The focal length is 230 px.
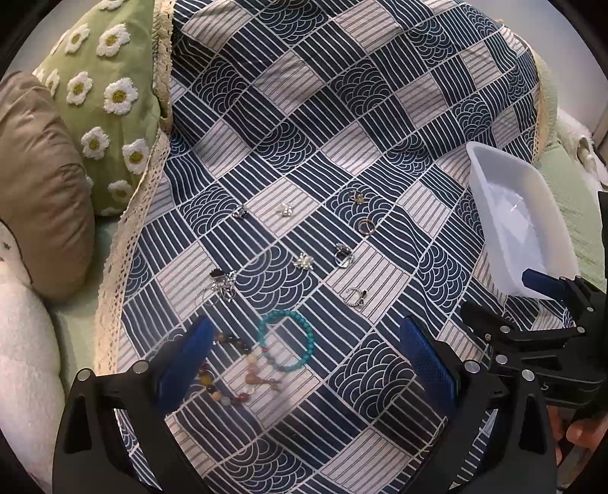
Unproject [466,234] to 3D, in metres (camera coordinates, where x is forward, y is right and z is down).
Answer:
(0.285, 0.242, -0.028)

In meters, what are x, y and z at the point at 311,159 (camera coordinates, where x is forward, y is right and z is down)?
(0.344, 0.013, -0.146)

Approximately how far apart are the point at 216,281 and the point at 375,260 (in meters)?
0.186

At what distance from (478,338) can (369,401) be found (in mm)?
158

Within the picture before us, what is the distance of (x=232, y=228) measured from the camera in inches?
11.32

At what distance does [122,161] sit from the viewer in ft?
0.708

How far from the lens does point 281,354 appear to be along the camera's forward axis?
0.217 metres

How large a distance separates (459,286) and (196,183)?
1.314ft

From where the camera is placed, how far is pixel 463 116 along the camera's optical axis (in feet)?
0.893

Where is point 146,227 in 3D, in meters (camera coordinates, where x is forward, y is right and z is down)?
(0.265, -0.213, -0.035)

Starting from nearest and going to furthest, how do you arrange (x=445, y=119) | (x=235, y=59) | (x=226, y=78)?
(x=235, y=59)
(x=226, y=78)
(x=445, y=119)

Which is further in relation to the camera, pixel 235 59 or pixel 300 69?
pixel 300 69

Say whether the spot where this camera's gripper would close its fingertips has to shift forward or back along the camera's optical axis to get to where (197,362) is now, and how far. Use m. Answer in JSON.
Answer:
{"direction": "back", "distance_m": 0.044}

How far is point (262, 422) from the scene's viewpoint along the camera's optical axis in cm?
18.2

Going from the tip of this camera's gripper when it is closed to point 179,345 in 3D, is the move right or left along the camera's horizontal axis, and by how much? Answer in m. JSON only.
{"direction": "left", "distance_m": 0.049}

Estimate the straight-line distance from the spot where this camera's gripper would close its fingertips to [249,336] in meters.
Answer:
0.122

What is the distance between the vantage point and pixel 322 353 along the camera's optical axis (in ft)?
0.713

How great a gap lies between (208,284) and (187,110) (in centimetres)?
25.5

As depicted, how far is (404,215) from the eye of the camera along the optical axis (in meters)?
0.291

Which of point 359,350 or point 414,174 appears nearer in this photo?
point 359,350

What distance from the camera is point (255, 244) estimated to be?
0.276 m

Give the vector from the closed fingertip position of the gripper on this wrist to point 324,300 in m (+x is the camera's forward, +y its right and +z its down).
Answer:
(0.114, 0.023, 0.015)

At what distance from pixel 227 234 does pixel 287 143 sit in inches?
6.75

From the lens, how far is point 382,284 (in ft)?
0.826

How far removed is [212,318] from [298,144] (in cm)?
27.6

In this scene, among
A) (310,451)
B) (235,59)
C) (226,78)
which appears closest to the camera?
(310,451)

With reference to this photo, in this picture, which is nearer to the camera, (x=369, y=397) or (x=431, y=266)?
(x=369, y=397)
